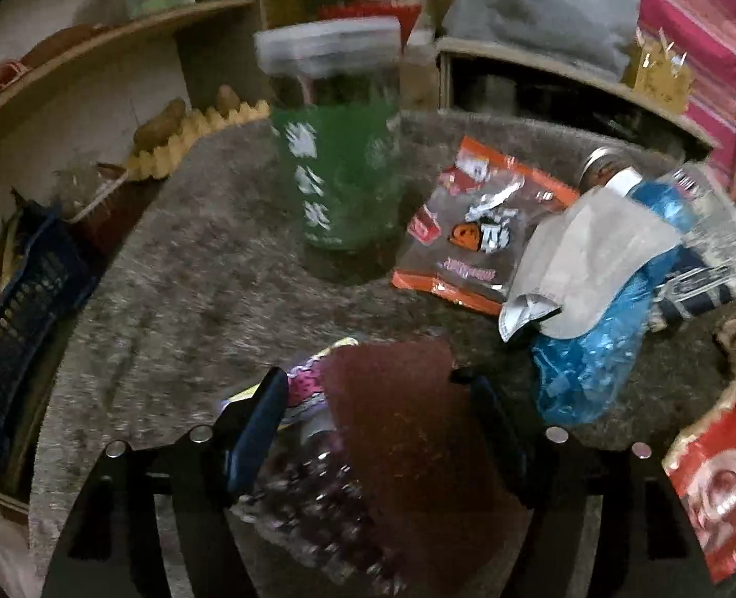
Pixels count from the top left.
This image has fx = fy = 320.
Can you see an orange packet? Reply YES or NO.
YES
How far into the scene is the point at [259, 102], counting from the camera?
571 mm
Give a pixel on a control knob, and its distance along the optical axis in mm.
not visible
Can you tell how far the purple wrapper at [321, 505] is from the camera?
98 mm
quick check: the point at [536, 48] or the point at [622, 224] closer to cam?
the point at [622, 224]
